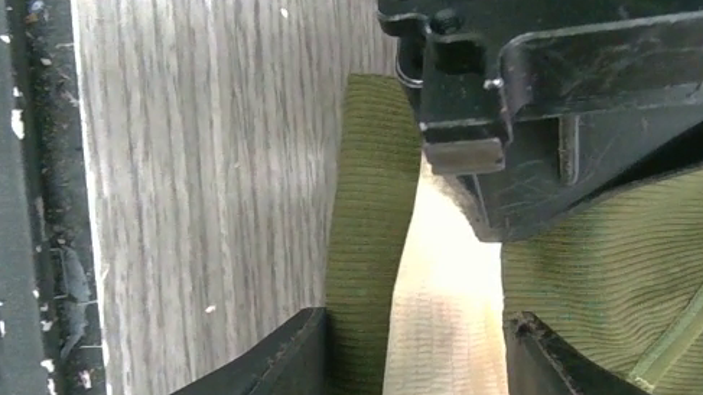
Prompt: Would a 7.6 cm advance of the TCP along its approach vector fall short of the ribbed green fabric at pixel (380, 140)? (Y/N)
Response: N

Prompt: L/R offset to the ribbed green fabric at pixel (380, 140) from the tips?
Response: left by 0.8 cm

